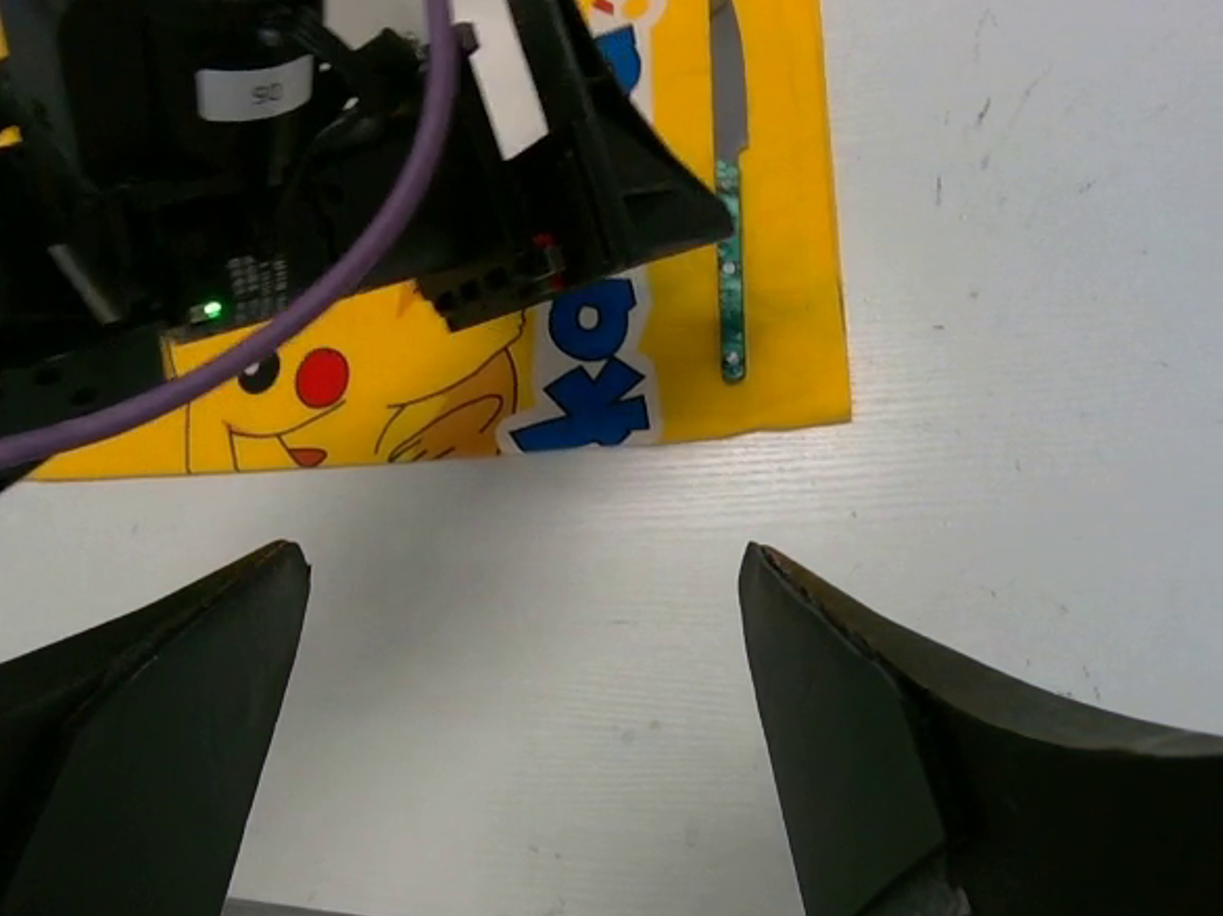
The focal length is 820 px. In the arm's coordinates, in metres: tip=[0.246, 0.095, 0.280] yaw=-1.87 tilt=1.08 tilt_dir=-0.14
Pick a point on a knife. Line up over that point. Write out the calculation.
Knife: pixel (725, 28)
Spot straight below the gripper: (693, 598)
Offset right in the picture ≈ 0.024 m
Offset up in the picture ≈ 0.301 m
Picture right, in the arm's axes = (cos(yaw), sin(yaw)) = (cos(-1.87), sin(-1.87)) = (-0.295, -0.956)
Picture up, in the arm's axes = (-sin(yaw), cos(yaw)) = (0.956, -0.295)
Move = offset right * picture right + offset up * picture up = 0.024 * (-0.295, -0.956) + 0.301 * (0.956, -0.295) = (0.281, -0.112) m
Target = tip + move = (0.246, 0.095) + (0.281, -0.112) = (0.527, -0.017) m
Length of the move = sqrt(0.281^2 + (-0.112)^2) = 0.302 m
Already lined up (within 0.02 m)? 0.302 >= 0.02, so no
